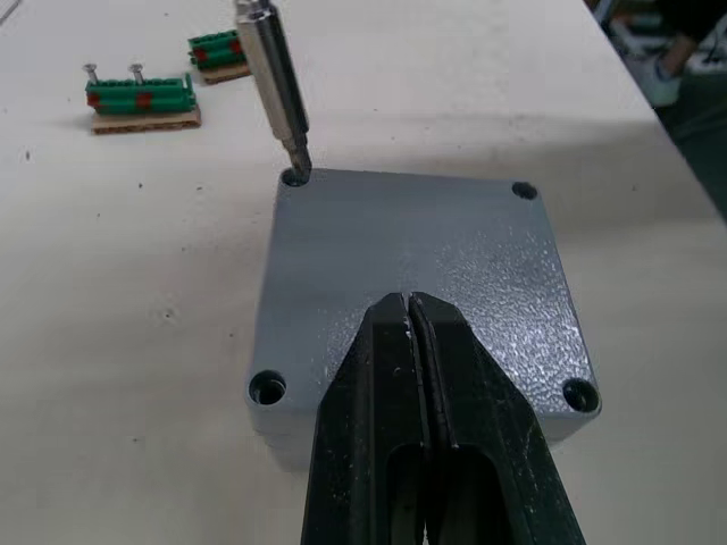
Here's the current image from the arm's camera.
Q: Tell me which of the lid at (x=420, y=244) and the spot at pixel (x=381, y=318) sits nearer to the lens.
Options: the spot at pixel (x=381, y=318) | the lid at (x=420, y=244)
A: the spot at pixel (x=381, y=318)
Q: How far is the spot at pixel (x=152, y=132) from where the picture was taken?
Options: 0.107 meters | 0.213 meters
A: 0.213 meters
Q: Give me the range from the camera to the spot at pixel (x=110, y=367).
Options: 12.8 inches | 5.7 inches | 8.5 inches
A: 5.7 inches
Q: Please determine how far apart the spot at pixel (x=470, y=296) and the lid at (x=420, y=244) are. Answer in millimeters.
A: 19 millimeters
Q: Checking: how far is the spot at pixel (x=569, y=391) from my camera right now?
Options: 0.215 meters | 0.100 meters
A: 0.100 meters
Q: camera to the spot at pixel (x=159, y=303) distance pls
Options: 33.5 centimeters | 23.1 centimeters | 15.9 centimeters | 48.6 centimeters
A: 15.9 centimeters
